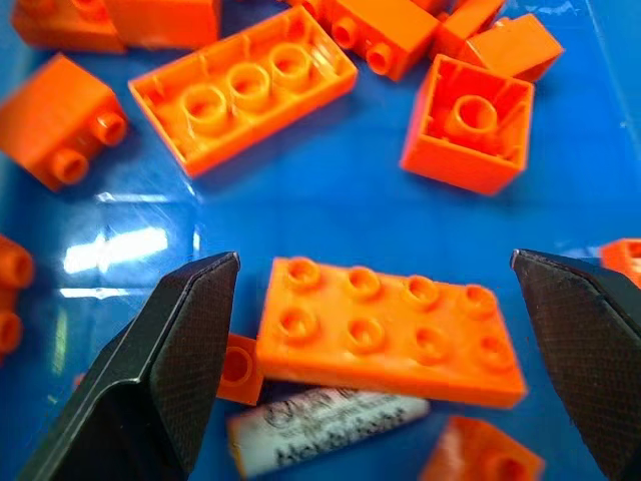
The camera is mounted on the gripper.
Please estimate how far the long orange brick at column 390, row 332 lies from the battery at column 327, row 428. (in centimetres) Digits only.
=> 2.7
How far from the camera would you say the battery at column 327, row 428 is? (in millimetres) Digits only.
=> 92
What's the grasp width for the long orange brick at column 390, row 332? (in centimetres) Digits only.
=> 2.8
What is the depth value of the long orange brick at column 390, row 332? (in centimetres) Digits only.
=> 9.3
